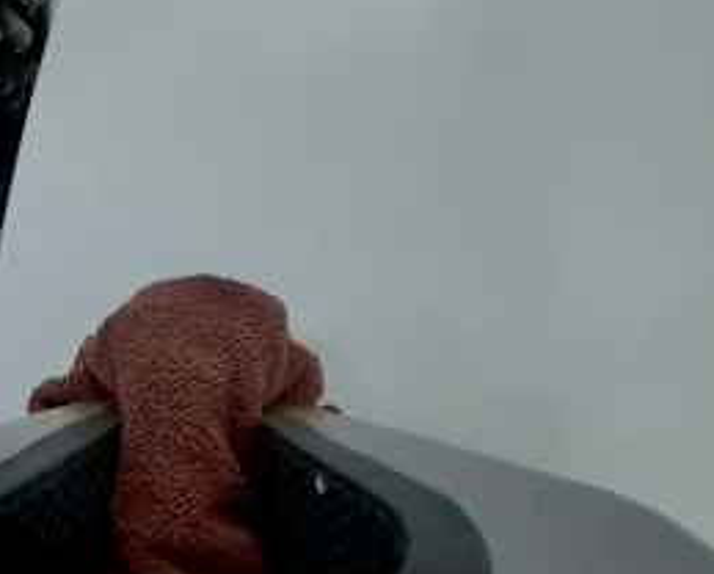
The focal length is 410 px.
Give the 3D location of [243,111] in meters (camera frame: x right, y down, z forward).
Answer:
(-0.051, -0.085, 0.186)

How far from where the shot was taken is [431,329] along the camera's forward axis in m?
0.166

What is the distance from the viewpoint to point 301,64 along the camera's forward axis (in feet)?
0.640

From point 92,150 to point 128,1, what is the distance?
0.415 ft

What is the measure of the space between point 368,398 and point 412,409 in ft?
0.053

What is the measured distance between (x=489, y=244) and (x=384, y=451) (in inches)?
4.40

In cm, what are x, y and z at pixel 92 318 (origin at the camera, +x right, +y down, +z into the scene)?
(-11.0, 1.8, 15.6)

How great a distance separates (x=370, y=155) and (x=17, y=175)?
0.190 m

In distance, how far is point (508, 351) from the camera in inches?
6.55

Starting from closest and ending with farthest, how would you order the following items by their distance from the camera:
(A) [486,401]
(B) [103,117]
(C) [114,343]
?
(C) [114,343], (A) [486,401], (B) [103,117]

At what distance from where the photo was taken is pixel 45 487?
0.059m

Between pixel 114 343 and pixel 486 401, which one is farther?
pixel 486 401

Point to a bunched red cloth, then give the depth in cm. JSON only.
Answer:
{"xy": [188, 329], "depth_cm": 9.5}

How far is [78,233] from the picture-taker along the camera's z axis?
165mm

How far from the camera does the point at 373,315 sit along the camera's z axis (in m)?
0.166

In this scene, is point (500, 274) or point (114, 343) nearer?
point (114, 343)

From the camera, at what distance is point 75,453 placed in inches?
2.65

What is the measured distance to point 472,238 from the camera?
0.176 meters
